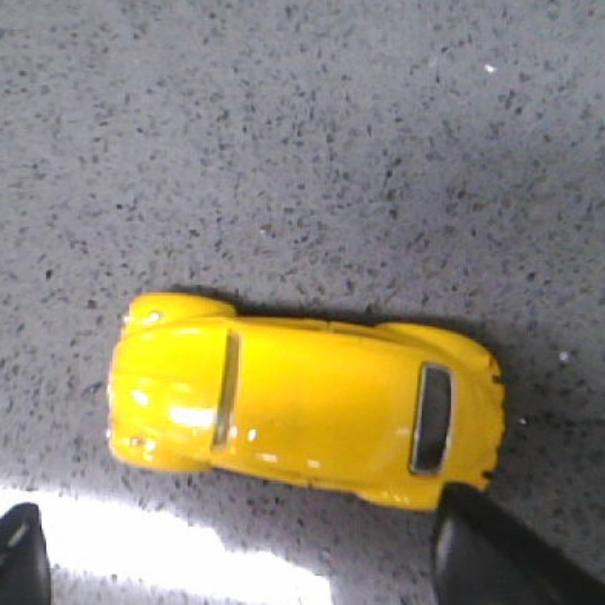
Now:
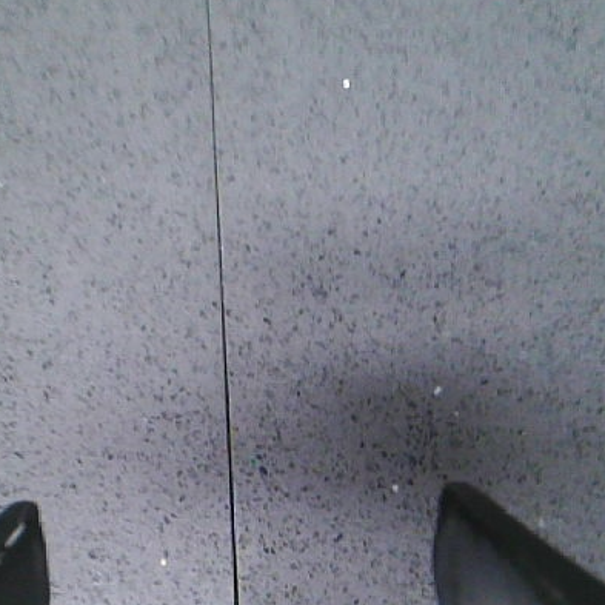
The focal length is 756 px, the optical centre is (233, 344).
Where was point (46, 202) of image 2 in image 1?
[406, 53]
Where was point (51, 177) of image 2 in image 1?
[419, 14]
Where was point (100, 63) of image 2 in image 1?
out of view
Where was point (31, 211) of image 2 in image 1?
[380, 65]
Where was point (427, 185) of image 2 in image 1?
out of view
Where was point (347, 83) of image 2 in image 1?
out of view
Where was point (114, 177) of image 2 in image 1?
[520, 25]
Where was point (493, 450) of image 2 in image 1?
out of view
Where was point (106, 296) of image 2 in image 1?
[480, 215]
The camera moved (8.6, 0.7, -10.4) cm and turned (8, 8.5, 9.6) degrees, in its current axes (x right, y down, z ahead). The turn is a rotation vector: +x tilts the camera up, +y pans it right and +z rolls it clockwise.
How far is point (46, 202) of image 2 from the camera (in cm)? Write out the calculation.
Same point in image 1: (406, 53)
Lens distortion: small
Without the rotation = (406, 53) rotated by (-8, -8.5, -9.6) degrees = (248, 159)
Parallax in x = 248 − 46 = 202 px
Pixels from centre = 248 − 233 = 15 px
Depth = (focal length × move right − pixels from centre × move ahead) / parallax = (756 × 8.6 − 15 × (-10.4)) / 202 = (6501.6 − (-156)) / 202 = 6657.6 / 202 = 33.0 cm
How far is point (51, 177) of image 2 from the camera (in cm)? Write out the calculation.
Same point in image 1: (419, 14)
Lens distortion: small
Without the rotation = (419, 14) rotated by (-8, -8.5, -9.6) degrees = (253, 123)
Parallax in x = 253 − 51 = 202 px
Pixels from centre = 253 − 233 = 20 px
Depth = (focal length × move right − pixels from centre × move ahead) / parallax = (756 × 8.6 − 20 × (-10.4)) / 202 = (6501.6 − (-208)) / 202 = 6709.6 / 202 = 33.2 cm
